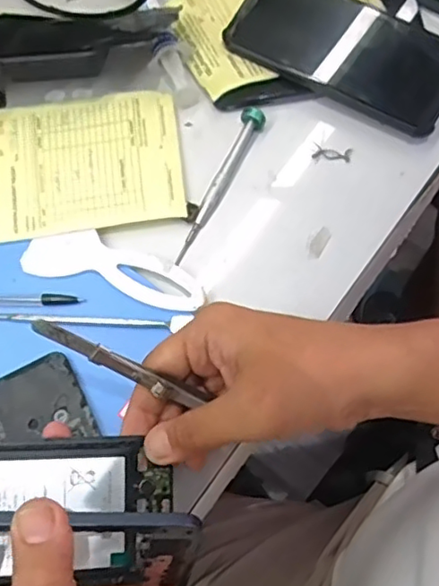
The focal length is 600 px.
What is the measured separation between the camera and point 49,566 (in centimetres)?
21.7

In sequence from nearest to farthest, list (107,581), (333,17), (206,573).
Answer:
(107,581) < (333,17) < (206,573)

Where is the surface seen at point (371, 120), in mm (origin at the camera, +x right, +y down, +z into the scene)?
(108, -120, 431)

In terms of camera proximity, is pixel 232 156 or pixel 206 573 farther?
pixel 206 573

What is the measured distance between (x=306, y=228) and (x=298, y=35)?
14.5 centimetres

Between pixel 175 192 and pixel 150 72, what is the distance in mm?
103

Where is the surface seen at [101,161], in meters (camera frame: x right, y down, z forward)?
(-0.082, -0.090, 0.436)

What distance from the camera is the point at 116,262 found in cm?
40.7

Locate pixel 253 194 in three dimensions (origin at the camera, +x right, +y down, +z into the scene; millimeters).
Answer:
(25, -68, 432)

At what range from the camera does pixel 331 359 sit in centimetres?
28.3

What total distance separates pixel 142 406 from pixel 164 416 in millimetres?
15

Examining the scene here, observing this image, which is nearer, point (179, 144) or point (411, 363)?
point (411, 363)

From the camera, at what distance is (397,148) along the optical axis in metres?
0.43

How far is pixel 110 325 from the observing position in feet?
1.28

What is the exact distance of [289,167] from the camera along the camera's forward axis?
0.43m

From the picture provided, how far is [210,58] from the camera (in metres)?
0.46

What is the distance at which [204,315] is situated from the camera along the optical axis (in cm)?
30.9

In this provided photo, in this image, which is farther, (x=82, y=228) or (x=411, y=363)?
(x=82, y=228)

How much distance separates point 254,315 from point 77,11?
12.28 inches

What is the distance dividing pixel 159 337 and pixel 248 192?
12.6 cm

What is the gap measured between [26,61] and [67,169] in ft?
0.24

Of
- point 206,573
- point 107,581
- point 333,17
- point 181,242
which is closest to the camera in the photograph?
point 107,581

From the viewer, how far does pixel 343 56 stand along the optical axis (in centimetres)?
43.9
